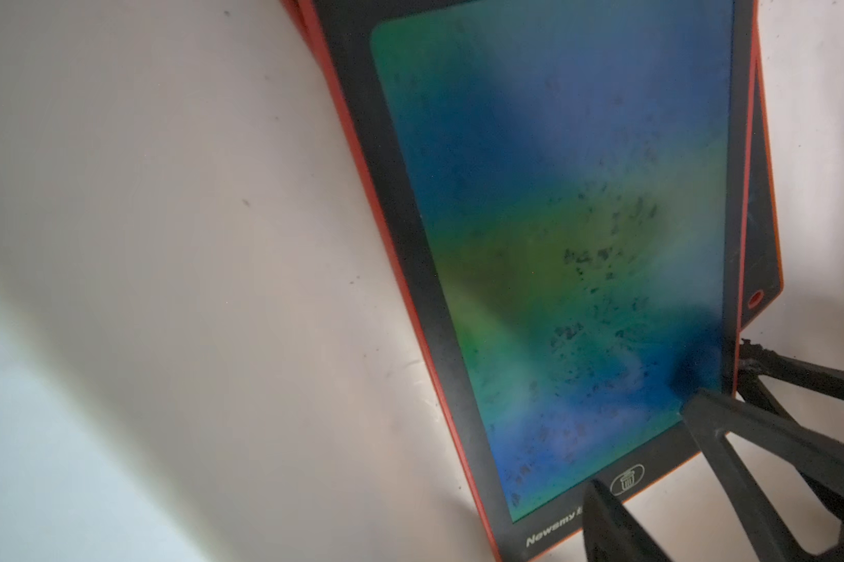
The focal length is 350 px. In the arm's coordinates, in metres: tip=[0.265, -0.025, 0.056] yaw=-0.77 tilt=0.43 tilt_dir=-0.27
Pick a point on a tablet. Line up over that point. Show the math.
Tablet: pixel (546, 127)
Going straight down, the gripper lands at: (432, 416)
Offset right in the picture ≈ 0.032 m
Offset up in the picture ≈ 0.094 m
Picture right, in the arm's axes = (cos(yaw), sin(yaw)) = (cos(-0.77), sin(-0.77)) = (0.718, -0.696)
Picture up, in the arm's axes = (-sin(yaw), cos(yaw)) = (0.696, 0.718)
Move = offset right × picture right + offset up × picture up = 0.032 × (0.718, -0.696) + 0.094 × (0.696, 0.718) = (0.088, 0.045) m
New position = tip + move = (0.265, -0.025) + (0.088, 0.045) = (0.353, 0.020) m
Distance to move = √(0.088² + 0.045²) = 0.099 m
Lined up already (within 0.02 m)? 0.099 ≥ 0.02, so no
